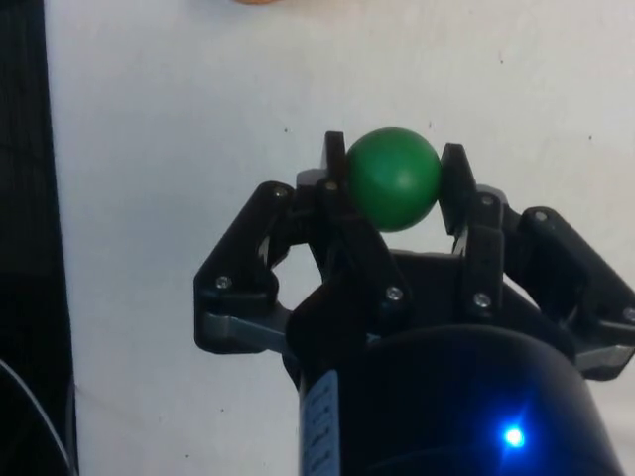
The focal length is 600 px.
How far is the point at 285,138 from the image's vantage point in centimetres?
49.0

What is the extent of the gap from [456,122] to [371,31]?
9.7 centimetres

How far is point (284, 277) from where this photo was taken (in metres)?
0.560

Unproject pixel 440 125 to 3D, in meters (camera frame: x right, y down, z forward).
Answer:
(0.095, -0.097, 0.477)

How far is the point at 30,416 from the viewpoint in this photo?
2.226ft

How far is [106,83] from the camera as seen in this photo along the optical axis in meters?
0.475

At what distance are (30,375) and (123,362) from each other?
10.6 centimetres

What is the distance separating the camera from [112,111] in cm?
48.7

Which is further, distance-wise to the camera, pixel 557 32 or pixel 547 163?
pixel 547 163

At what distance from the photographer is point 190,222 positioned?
1.759ft

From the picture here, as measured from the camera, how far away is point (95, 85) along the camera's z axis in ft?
1.563

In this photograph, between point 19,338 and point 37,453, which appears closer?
point 19,338

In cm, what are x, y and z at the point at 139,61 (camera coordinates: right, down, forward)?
(-13.8, -14.3, 46.4)

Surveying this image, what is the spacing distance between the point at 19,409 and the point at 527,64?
0.620 metres

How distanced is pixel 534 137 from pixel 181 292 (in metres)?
0.343

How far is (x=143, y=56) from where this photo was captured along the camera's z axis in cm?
46.2

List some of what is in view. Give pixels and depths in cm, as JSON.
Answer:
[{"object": "ball", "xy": [394, 178], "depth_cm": 20.7}, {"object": "cloth", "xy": [179, 119], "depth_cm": 48.7}]

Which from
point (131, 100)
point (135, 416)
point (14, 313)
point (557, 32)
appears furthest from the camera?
point (135, 416)
